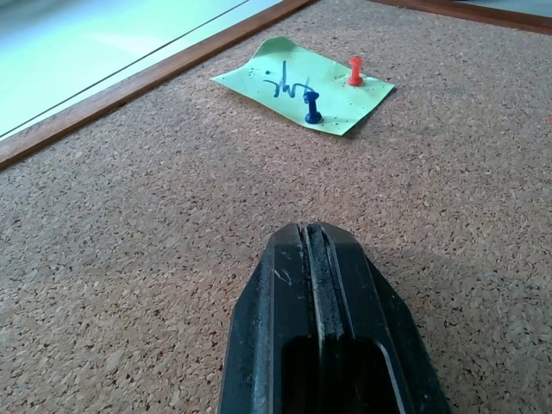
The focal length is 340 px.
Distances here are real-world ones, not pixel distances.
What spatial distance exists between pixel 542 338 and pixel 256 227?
86 mm

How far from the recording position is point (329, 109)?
158 mm

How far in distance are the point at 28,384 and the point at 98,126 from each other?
11.7 centimetres

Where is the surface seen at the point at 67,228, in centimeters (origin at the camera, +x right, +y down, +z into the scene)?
(-7.6, 0.7, 12.2)

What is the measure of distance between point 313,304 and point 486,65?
175 millimetres

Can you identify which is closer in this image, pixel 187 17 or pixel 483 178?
pixel 483 178

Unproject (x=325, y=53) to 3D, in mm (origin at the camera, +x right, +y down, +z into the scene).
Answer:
(29, -91, 197)

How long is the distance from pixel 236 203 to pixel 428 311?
2.81 inches

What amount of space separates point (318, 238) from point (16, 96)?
0.666 feet

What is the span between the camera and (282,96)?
0.554 feet

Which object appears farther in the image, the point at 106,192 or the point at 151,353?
the point at 106,192

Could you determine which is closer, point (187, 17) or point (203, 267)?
point (203, 267)

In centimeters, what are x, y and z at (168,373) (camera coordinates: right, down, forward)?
(-2.8, 4.3, 8.8)

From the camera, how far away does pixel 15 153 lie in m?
0.150

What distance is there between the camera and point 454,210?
4.54 inches

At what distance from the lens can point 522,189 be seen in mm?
119

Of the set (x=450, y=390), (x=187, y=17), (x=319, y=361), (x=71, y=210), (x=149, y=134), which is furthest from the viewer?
(x=187, y=17)

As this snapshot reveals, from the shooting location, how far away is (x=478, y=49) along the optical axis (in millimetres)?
186

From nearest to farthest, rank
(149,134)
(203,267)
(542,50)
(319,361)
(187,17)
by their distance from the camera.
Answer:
(319,361), (203,267), (149,134), (542,50), (187,17)

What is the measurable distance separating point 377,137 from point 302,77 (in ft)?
0.197

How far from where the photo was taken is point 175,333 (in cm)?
9.5

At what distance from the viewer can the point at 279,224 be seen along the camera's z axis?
4.61 inches

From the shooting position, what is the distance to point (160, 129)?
0.158 metres
